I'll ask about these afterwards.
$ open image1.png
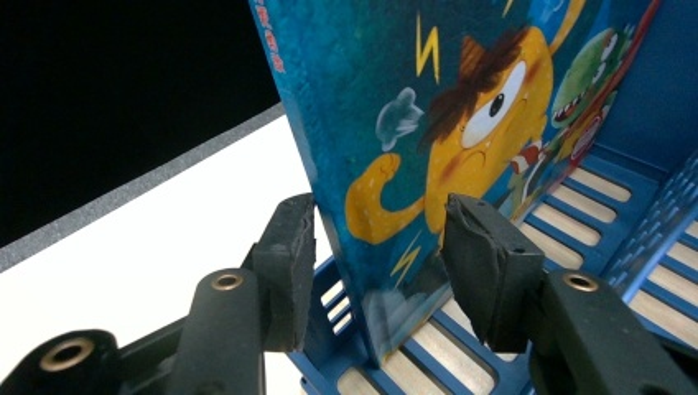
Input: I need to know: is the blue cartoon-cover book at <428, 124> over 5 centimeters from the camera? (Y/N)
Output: Y
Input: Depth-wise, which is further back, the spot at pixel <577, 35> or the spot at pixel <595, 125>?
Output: spot at pixel <595, 125>
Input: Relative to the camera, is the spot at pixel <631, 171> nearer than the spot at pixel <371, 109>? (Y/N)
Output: N
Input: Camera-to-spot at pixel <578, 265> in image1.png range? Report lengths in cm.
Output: 21.6
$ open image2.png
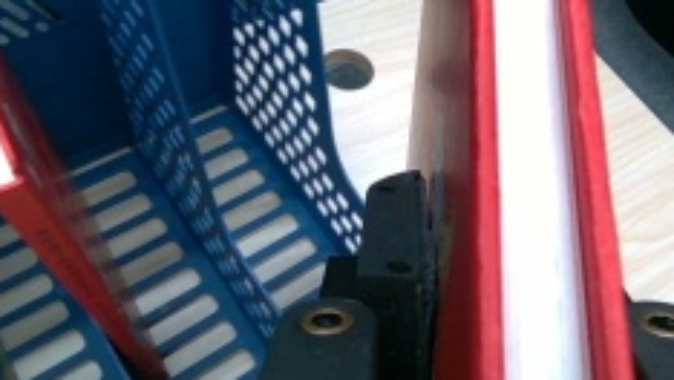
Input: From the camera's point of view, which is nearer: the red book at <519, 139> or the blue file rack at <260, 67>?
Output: red book
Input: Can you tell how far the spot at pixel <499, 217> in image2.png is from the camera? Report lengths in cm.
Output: 6.7
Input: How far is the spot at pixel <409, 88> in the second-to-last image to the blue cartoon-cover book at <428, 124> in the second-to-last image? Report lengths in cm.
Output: 1.4
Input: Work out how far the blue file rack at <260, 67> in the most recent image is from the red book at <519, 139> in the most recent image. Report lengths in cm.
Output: 38.4
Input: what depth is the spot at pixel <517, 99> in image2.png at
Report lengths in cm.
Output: 7.3
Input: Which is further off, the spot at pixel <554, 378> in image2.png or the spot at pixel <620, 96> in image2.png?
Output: spot at pixel <620, 96> in image2.png
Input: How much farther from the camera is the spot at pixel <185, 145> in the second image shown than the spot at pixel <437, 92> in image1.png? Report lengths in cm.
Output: 27.2
